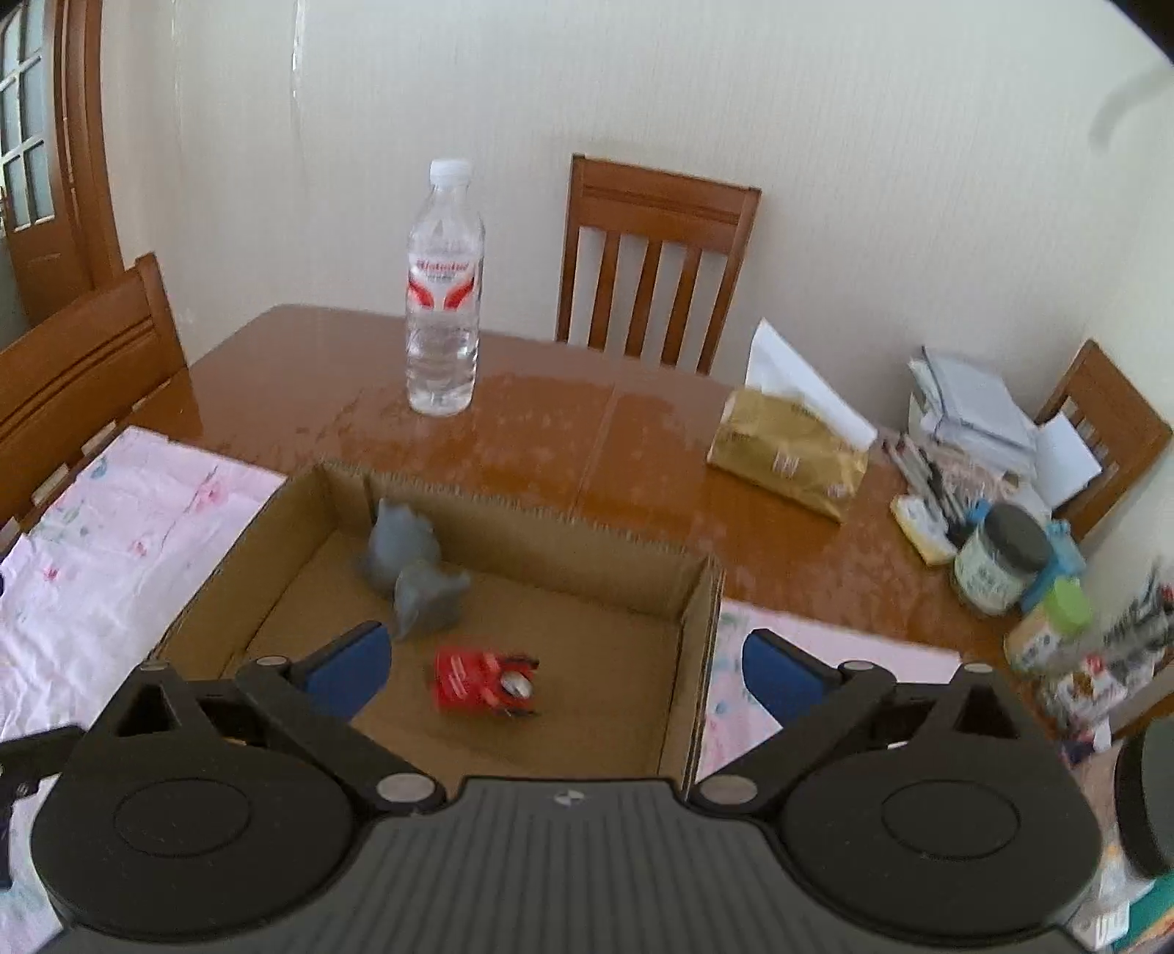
Looking at this picture, how long is the red toy vehicle at (485, 679)?
A: 4.7 centimeters
B: 2.4 centimeters
Answer: A
Camera distance of the gold tissue pack at (789, 452)?
A: 41.3 centimeters
B: 21.4 centimeters
C: 79.6 centimeters
D: 153.3 centimeters
Answer: A
Looking at this photo, what's the depth of the open cardboard box at (698, 661)?
A: 47.2 centimeters
B: 24.7 centimeters
C: 172.6 centimeters
D: 90.3 centimeters
Answer: B
